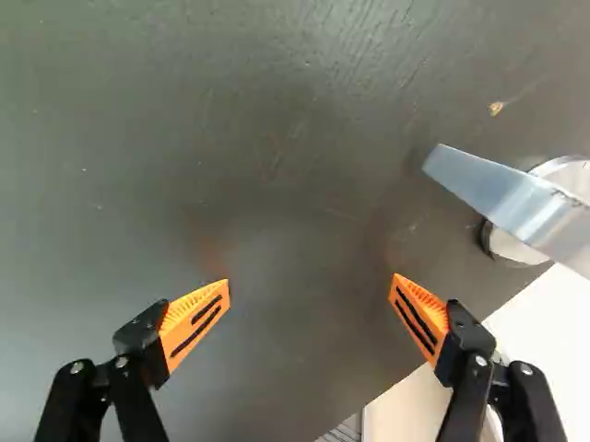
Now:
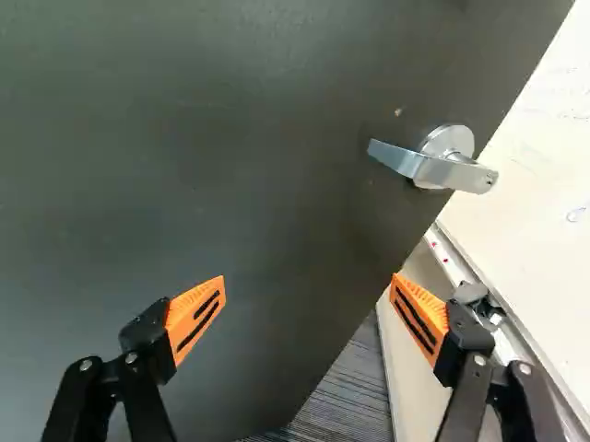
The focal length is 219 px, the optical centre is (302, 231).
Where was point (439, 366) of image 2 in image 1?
on the gripper
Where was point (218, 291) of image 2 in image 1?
moved
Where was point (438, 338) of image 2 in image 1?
on the gripper
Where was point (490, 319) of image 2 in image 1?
hidden
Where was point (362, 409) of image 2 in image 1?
out of view
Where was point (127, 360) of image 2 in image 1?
on the gripper
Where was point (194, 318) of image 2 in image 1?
on the gripper
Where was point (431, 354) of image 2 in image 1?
on the gripper
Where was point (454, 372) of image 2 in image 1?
on the gripper
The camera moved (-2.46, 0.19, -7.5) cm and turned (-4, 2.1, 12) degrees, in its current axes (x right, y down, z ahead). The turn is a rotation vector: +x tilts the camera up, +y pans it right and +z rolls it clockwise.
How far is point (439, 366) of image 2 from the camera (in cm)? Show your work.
In image 1: it moves with the camera, so can't triangulate
Depth ≈ 11.8 cm
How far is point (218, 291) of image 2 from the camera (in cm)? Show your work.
In image 1: it moved, so can't triangulate
Depth ≈ 17.5 cm
